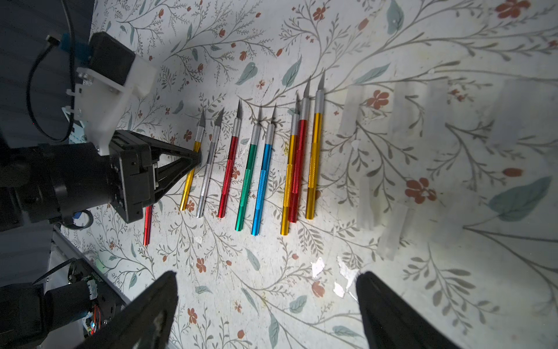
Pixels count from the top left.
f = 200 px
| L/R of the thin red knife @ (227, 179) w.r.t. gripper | left |
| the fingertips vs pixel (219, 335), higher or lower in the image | higher |
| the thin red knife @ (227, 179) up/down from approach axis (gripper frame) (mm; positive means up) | -25 |
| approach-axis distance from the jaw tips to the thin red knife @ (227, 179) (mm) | 143 |
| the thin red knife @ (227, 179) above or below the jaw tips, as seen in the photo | above |
